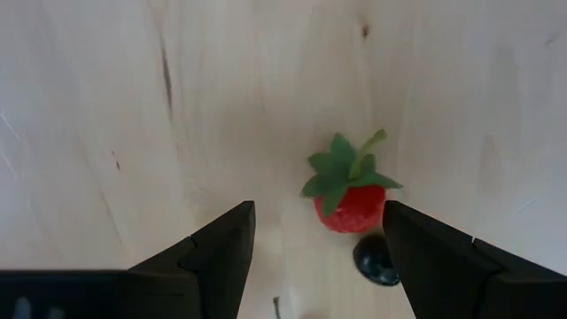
What depth would a depth sensor at the camera report for the loose strawberry at x=352, y=199?
a) 0.205 m
b) 0.123 m
b
What depth would a depth sensor at the camera report for the point at x=101, y=93?
a) 0.078 m
b) 0.130 m
b
What depth would a depth sensor at the camera report for the point at x=516, y=98?
a) 0.119 m
b) 0.057 m
a
What depth would a depth sensor at the camera report for the point at x=163, y=225?
a) 0.292 m
b) 0.148 m
c) 0.208 m
d) 0.411 m
b
What depth would a depth sensor at the camera report for the point at x=33, y=247?
a) 0.266 m
b) 0.446 m
c) 0.159 m
c
What depth would a depth sensor at the camera report for the point at x=281, y=221?
a) 0.303 m
b) 0.208 m
c) 0.143 m
c
